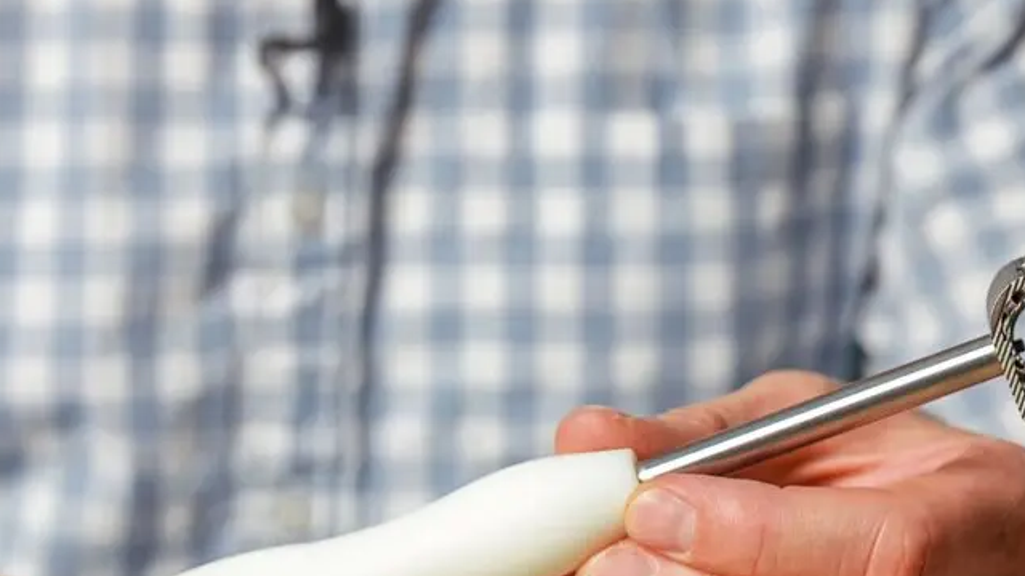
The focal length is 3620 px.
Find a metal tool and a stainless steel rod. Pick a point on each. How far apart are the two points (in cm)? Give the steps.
Metal tool: pixel (939, 378), depth ≈ 73.7 cm
Stainless steel rod: pixel (835, 410), depth ≈ 74.2 cm
Difference in the image plane ≈ 2.2 cm
Depth difference = 74.2 - 73.7 = 0.5 cm
Total distance = √(difference in the image plane² + depth difference²) = √(2.2² + 0.5²) = 2.3 cm
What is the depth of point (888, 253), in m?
1.058
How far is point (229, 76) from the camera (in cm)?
98.6
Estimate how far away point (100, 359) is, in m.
0.976
